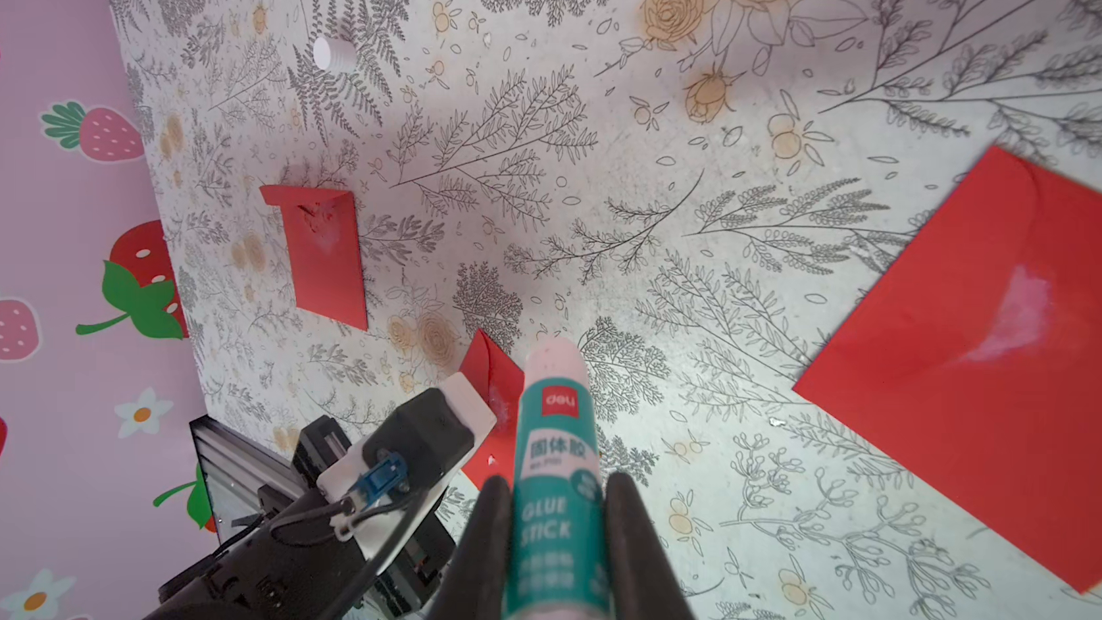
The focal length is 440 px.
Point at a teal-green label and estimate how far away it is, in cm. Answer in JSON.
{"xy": [560, 537], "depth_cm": 7.5}
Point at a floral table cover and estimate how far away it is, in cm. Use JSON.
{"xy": [678, 87], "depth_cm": 20.3}
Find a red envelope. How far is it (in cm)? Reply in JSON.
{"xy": [1007, 364], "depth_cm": 15.9}
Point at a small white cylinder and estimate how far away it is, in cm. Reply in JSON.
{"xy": [332, 52], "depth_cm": 30.4}
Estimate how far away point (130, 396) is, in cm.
62.2
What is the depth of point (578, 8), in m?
0.222
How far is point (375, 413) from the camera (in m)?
0.397
